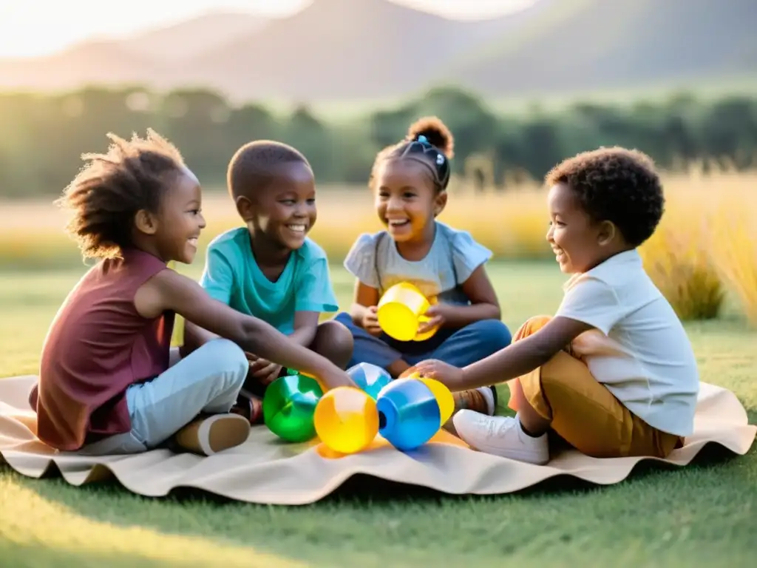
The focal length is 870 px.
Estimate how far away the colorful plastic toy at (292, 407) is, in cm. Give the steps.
Opposite edges: (292, 374), (292, 442)
True span ~ 21.4 cm
Span in the image = 442 - 374 = 68 px
Depth = focal length * true span / span in the image = 870 * 21.4 / 68 = 273.8 cm
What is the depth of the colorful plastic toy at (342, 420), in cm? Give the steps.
Opposite edges: (346, 386), (345, 454)
True span ~ 19.1 cm
Span in the image = sqrt((346 - 345)**2 + (454 - 386)**2) = 68 px
Depth = focal length * true span / span in the image = 870 * 19.1 / 68 = 244.4 cm
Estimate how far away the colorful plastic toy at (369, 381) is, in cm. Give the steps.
Opposite edges: (347, 369), (378, 394)
True span ~ 13.8 cm
Span in the image = sqrt((378 - 347)**2 + (394 - 369)**2) = 40 px
Depth = focal length * true span / span in the image = 870 * 13.8 / 40 = 300.1 cm
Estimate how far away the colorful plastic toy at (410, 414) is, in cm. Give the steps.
Opposite edges: (377, 409), (454, 409)
True span ~ 22.3 cm
Span in the image = 454 - 377 = 77 px
Depth = focal length * true span / span in the image = 870 * 22.3 / 77 = 252.0 cm
